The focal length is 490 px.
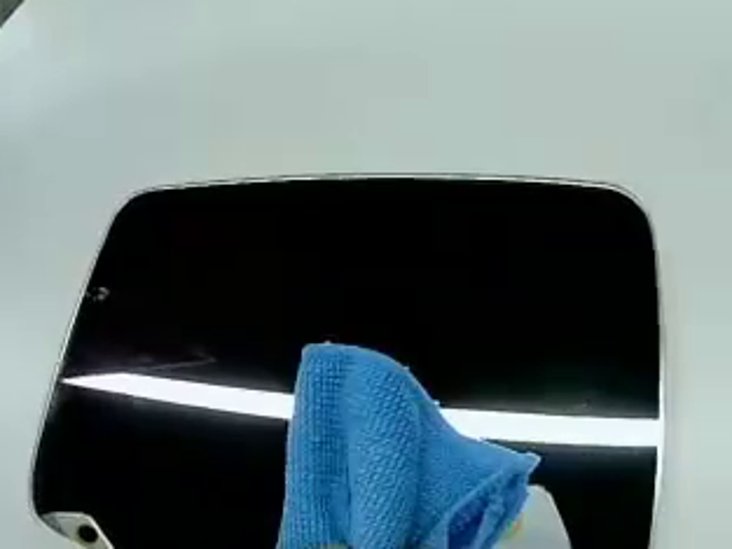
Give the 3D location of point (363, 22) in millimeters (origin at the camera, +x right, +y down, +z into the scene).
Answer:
(0, -140, 246)

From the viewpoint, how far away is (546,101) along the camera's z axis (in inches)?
7.39

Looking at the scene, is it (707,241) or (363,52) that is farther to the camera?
(363,52)

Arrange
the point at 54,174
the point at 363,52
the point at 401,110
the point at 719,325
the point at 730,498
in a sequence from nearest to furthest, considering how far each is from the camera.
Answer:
the point at 730,498, the point at 719,325, the point at 401,110, the point at 363,52, the point at 54,174

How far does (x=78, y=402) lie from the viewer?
16.8 centimetres

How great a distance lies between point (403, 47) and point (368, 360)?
6.76 inches

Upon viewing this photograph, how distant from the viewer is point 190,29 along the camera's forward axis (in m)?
0.300

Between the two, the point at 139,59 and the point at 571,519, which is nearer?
the point at 571,519

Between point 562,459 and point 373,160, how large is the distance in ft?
0.424

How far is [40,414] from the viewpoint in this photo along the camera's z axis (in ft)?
0.578

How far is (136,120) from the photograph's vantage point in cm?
25.9

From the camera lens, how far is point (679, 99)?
17.4 cm

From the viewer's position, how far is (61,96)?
317mm

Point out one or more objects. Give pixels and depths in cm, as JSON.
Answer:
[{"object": "blue cloth", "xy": [377, 466], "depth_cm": 10.3}]

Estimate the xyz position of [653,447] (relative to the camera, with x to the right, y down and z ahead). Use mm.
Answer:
(79, 45, 112)

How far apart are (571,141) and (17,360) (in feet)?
0.880

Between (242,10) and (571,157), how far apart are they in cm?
24.1

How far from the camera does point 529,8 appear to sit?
0.224m
